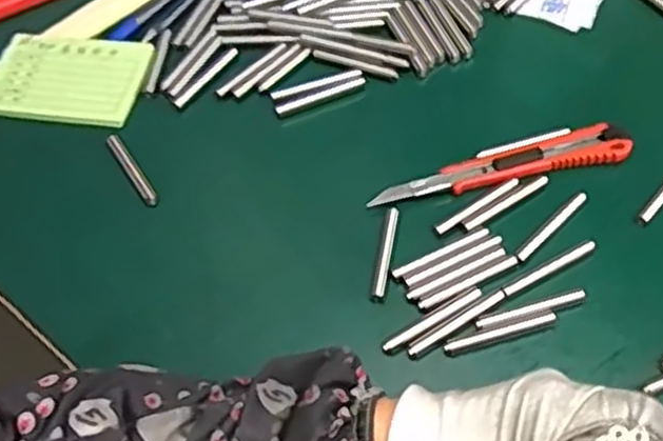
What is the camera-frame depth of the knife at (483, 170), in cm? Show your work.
Edge pixels: (368, 201), (631, 148)
Real span parallel to the image plane ≈ 15.4 cm
Span in pixels = √((631 - 368)² + (201 - 148)²) = 268 px
Focal length ≈ 770 px
Distance from the camera = focal length · real span / span in pixels = 770 · 15.4 / 268 = 44.2 cm
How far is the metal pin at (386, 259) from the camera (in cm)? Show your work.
Edge pixels: (393, 207), (376, 300)
Real span parallel to the image plane ≈ 5.1 cm
Span in pixels = √((393 - 376)² + (300 - 207)²) = 95 px
Distance from the camera = focal length · real span / span in pixels = 770 · 5.1 / 95 = 41.3 cm
